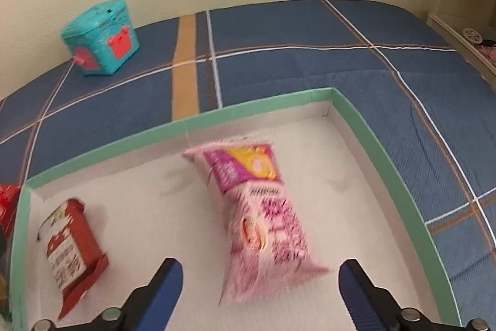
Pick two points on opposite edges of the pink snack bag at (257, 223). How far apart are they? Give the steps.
Actual size ≈ 9.6 cm
Edge pixels: (237, 140), (275, 293)
Size in pixels = sqrt((275 - 237)^2 + (293 - 140)^2) = 158 px
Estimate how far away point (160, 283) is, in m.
0.087
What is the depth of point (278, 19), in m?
0.314
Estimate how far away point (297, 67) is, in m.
0.251
